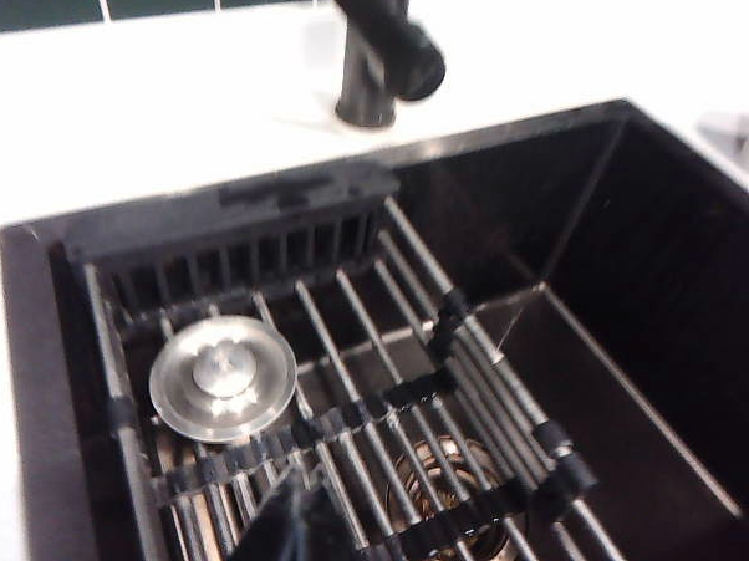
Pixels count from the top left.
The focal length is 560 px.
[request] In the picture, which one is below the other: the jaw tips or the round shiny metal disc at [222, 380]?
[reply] the jaw tips
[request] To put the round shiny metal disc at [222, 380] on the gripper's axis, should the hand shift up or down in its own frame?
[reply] down
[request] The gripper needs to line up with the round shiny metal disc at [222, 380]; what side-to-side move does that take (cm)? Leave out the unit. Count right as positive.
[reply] -7.5
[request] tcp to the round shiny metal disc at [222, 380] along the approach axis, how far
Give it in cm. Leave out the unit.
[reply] 19.4
